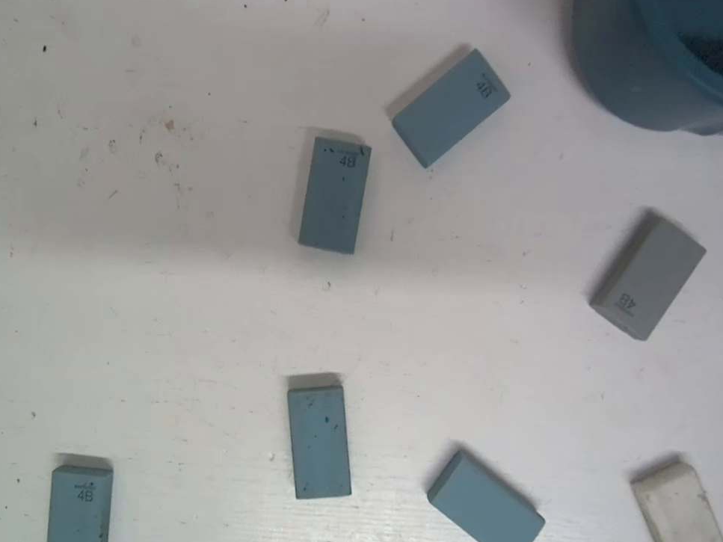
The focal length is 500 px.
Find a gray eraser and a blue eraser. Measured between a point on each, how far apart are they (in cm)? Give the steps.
Gray eraser: pixel (659, 259), depth ≈ 21.2 cm
Blue eraser: pixel (465, 97), depth ≈ 21.3 cm
Difference across the image ≈ 10.4 cm
Depth difference = 21.3 - 21.2 = 0.1 cm
Straight-line distance = sqrt(difference across the image^2 + depth difference^2) = sqrt(10.4^2 + 0.1^2) = 10.4 cm
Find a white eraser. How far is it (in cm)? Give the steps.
Pixel: (670, 493)
Opposite edges: (653, 537), (712, 513)
Span in the image = sqrt((712 - 653)^2 + (537 - 513)^2) = 64 px
Actual span ≈ 2.7 cm
Distance = focal length * actual span / span in the image = 500 * 2.7 / 64 = 21.1 cm
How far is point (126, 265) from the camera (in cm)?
22.8
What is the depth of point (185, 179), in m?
0.226
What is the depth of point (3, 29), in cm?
22.7
